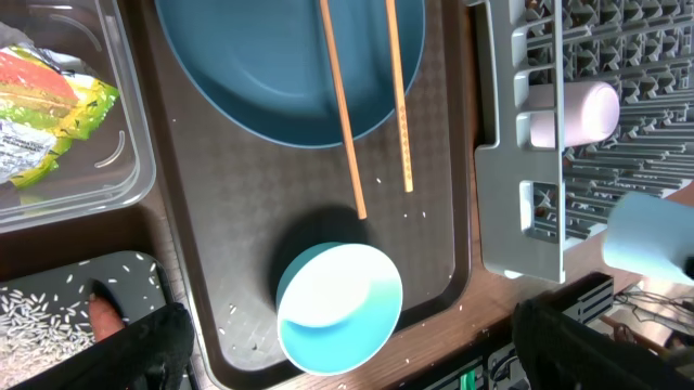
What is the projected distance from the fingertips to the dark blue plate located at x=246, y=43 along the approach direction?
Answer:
229 mm.
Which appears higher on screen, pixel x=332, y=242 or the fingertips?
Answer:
Pixel x=332, y=242.
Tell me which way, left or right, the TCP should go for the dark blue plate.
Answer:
Left.
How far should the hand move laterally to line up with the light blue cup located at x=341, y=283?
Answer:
8 mm left.
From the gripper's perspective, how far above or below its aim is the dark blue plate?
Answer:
58 mm up.
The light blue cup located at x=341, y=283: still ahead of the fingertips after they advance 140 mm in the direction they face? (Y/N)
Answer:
Y.
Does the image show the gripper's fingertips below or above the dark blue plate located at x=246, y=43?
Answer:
Below.
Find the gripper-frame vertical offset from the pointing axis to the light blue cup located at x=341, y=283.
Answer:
158 mm down.
